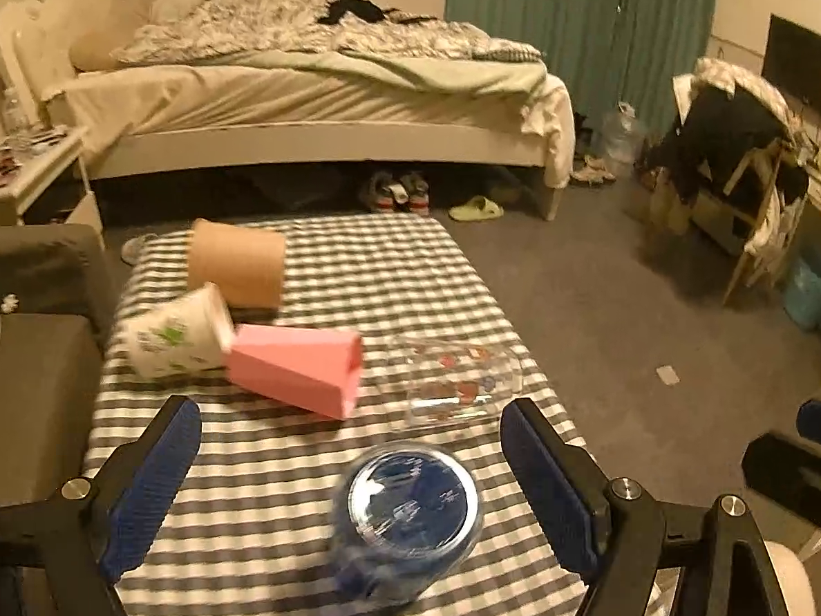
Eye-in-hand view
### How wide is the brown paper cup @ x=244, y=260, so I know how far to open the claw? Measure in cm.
Approximately 8.6 centimetres

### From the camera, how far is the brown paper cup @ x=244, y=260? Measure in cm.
Approximately 36.4 centimetres

